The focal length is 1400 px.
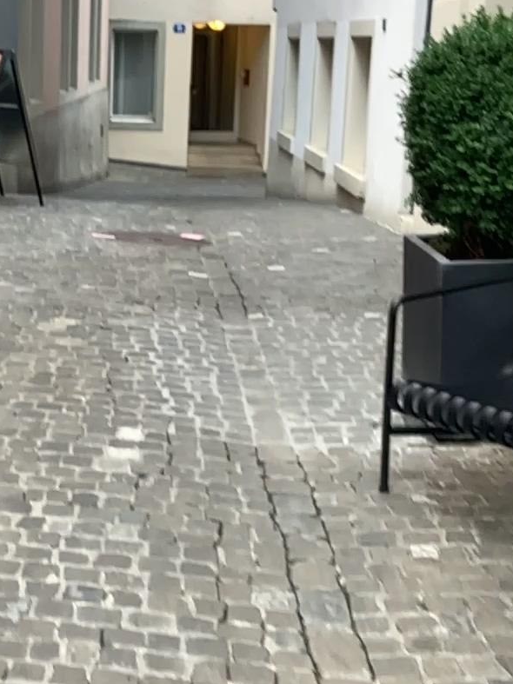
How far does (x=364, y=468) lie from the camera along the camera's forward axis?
4.52 m

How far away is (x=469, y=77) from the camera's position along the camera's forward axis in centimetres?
458

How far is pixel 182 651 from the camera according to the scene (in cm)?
321

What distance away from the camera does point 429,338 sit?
462 centimetres

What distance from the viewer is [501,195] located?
15.0 ft

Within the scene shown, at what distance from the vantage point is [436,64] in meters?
4.67

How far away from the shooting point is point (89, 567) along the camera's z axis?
3.58 meters

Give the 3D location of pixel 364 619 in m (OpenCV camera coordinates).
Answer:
(0.26, 0.67, 3.46)

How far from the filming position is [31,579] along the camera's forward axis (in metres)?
3.46

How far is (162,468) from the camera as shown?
4323 millimetres
